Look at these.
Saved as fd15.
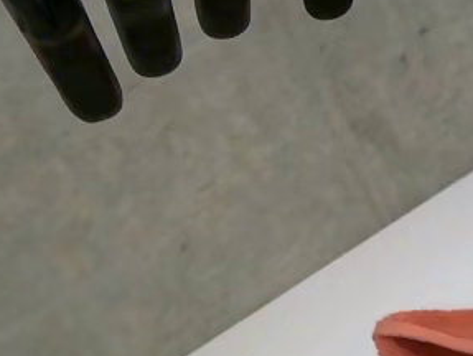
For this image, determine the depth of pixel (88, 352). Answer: 67.9 cm
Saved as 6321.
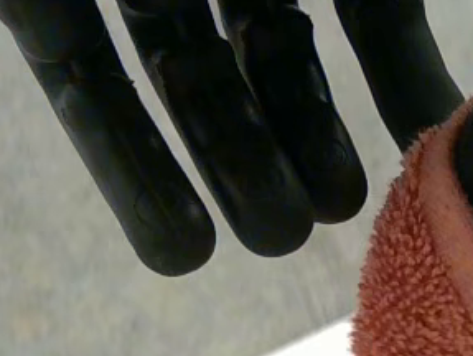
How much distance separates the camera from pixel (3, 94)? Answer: 72.9 cm
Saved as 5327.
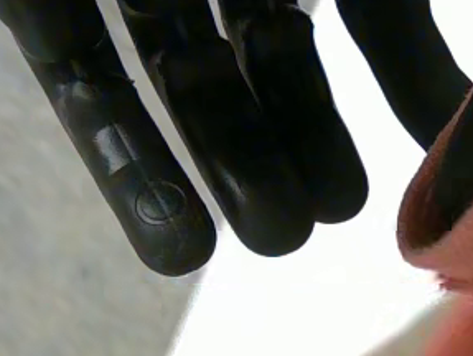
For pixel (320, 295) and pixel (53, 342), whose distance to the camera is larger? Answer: Pixel (53, 342)
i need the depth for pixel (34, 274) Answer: 59.1 cm
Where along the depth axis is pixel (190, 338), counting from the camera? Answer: 58.4 cm
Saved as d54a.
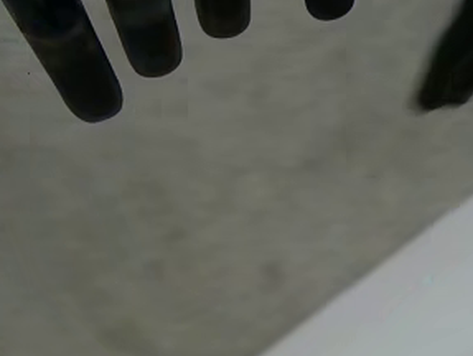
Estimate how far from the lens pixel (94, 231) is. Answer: 69.7 cm
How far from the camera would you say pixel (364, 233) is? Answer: 82.0 cm
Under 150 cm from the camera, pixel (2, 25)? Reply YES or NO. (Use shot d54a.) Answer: YES
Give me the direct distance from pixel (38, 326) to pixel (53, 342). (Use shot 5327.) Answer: 1.8 cm
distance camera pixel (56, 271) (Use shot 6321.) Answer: 73.7 cm
